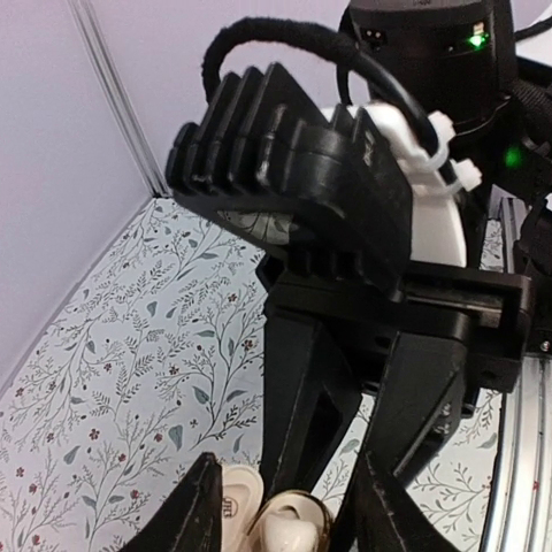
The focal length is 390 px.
Is it an upward or downward move in the gripper's image to point at the case at [291, 529]?
1. down
2. up
1. down
